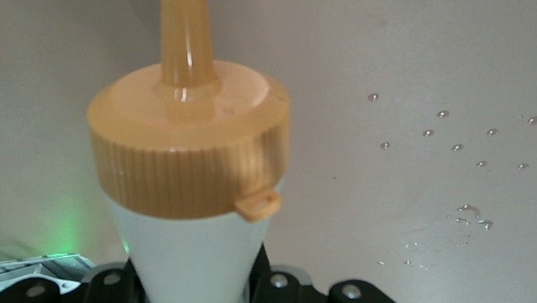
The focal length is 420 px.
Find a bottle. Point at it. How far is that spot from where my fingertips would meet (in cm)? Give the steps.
Where the fingertips would meet: pixel (205, 247), depth ≈ 16.4 cm
Bottle: pixel (191, 131), depth ≈ 8.8 cm
Forward = object depth − fingertip depth = 8.8 − 16.4 = -7.6 cm
Right of the fingertips ≈ 0.2 cm
Down from the fingertips ≈ -5.2 cm
Total distance = √(forward² + right² + down²) = √((-7.6)² + 0.2² + (-5.2)²) = 9.2 cm
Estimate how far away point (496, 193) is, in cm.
45.2
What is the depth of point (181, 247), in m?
0.10
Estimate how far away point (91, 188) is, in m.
0.45
